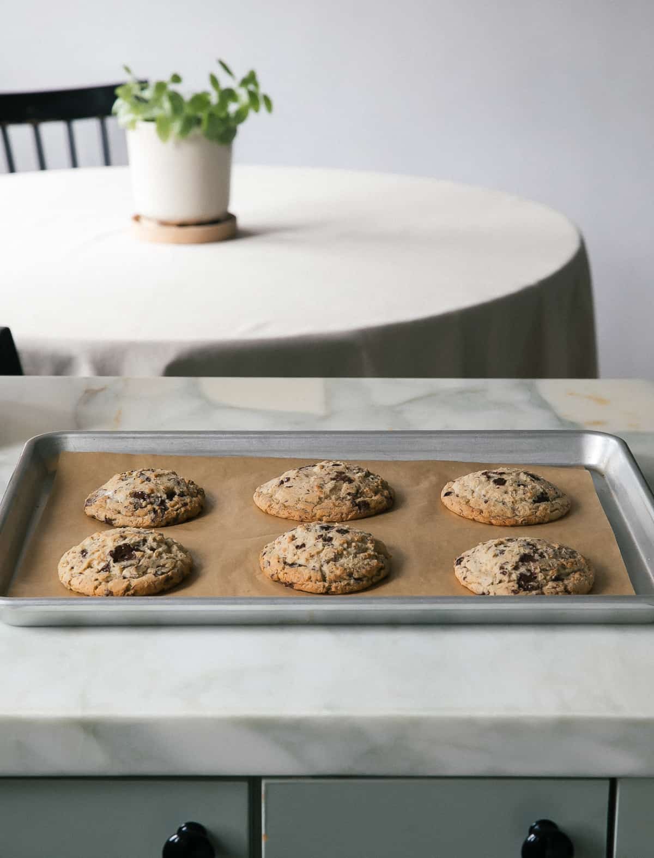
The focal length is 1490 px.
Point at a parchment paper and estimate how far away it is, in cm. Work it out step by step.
Position in the image: (248, 526)
Edges: (43, 522), (613, 534)
Size in the image = √((613 - 43)² + (534 - 522)²) = 570 px
Physical size ≈ 43.6 cm
Depth = focal length · physical size / size in the image = 1490 · 43.6 / 570 = 114.0 cm
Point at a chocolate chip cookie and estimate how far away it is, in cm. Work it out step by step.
Position in the image: (523, 569)
Edges: (454, 565), (593, 574)
Size in the image = √((593 - 454)² + (574 - 565)²) = 139 px
Physical size ≈ 10.0 cm
Depth = focal length · physical size / size in the image = 1490 · 10.0 / 139 = 107.2 cm
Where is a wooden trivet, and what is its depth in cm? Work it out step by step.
Position in the image: (183, 231)
Edges: (133, 230), (236, 231)
Size in the image = √((236 - 133)² + (231 - 230)²) = 103 px
Physical size ≈ 13.5 cm
Depth = focal length · physical size / size in the image = 1490 · 13.5 / 103 = 195.3 cm
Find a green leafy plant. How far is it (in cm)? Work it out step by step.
Position in the image: (191, 109)
Edges: (112, 109), (272, 104)
Size in the image = √((272 - 112)² + (109 - 104)²) = 160 px
Physical size ≈ 20.1 cm
Depth = focal length · physical size / size in the image = 1490 · 20.1 / 160 = 187.2 cm
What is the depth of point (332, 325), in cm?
166.2
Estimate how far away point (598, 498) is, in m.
1.17
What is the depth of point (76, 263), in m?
1.89
